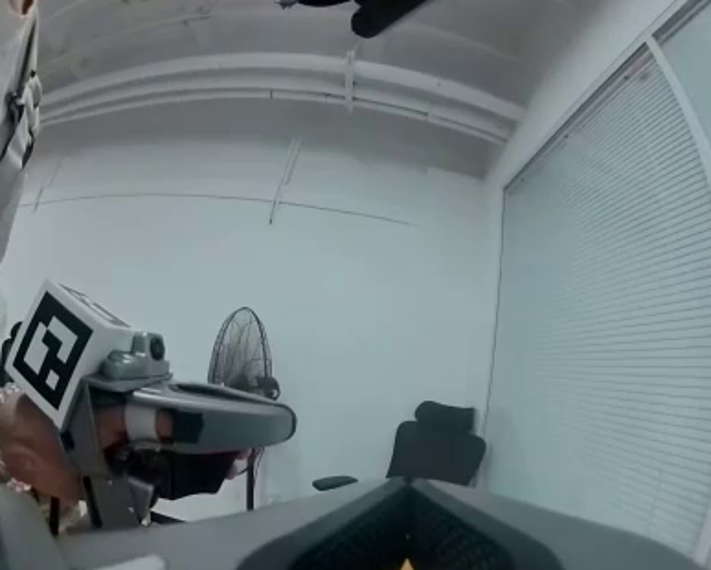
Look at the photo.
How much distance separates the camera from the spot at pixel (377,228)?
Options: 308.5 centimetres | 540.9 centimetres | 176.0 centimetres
176.0 centimetres
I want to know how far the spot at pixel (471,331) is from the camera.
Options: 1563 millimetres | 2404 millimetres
1563 millimetres
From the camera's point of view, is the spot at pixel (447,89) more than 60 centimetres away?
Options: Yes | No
Yes
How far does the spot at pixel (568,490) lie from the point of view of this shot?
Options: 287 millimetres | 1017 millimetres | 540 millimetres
540 millimetres
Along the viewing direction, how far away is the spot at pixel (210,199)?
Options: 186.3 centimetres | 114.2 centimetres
186.3 centimetres
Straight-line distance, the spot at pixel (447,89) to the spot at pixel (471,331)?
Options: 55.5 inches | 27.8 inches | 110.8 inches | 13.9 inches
55.5 inches
